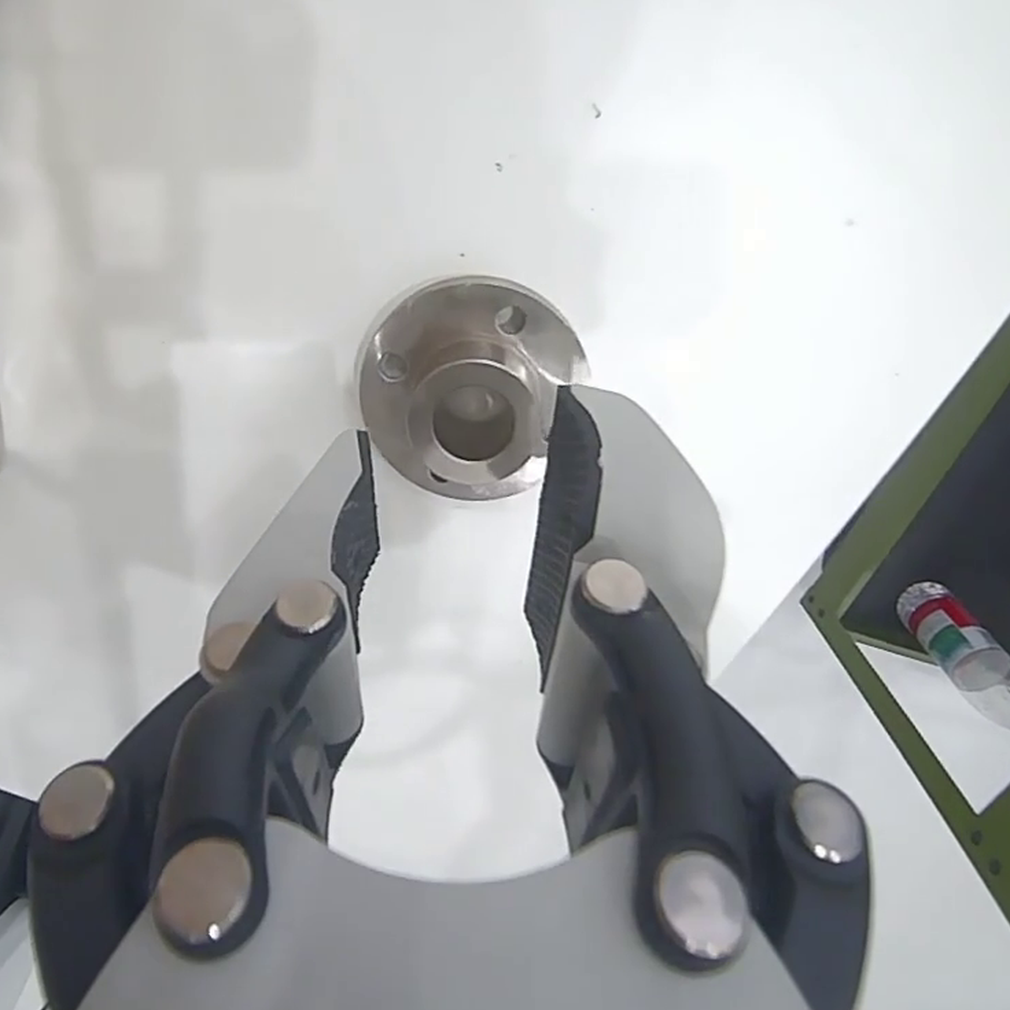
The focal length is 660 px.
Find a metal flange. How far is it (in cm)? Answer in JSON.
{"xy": [472, 351], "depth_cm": 14.7}
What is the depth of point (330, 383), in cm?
16.6
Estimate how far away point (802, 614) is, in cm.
94.0
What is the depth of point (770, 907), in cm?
6.2
